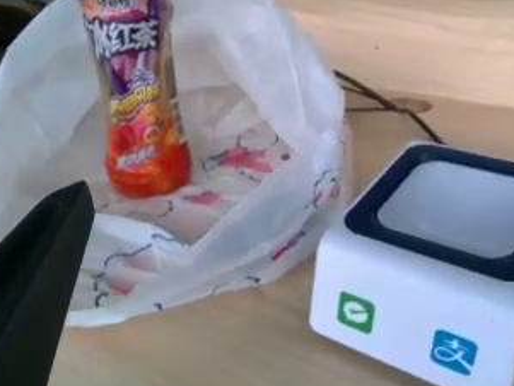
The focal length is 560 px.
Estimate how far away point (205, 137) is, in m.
0.487
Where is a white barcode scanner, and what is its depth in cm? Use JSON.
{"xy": [446, 298], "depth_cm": 23.7}
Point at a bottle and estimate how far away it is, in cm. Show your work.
Position in the image: (127, 58)
Edges: (93, 57), (170, 49)
Size in the image = √((170 - 93)² + (57 - 49)²) = 77 px
True size ≈ 5.1 cm
Distance = focal length · true size / size in the image = 560 · 5.1 / 77 = 37.1 cm
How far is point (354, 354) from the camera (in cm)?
27.7
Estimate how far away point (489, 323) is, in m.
0.229
